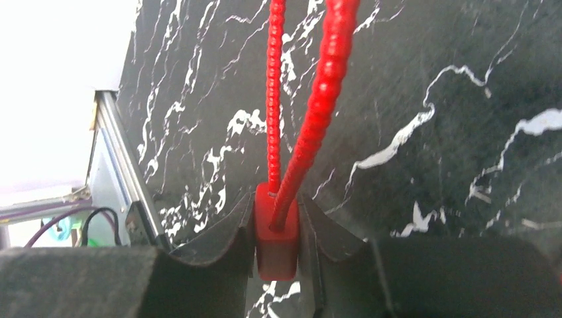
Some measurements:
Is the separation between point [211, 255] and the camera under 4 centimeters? nope
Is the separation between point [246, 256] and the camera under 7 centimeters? nope
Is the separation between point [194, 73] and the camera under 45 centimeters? yep
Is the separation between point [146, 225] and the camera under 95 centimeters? yep
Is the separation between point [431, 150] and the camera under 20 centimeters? yep
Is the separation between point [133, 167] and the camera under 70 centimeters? yep
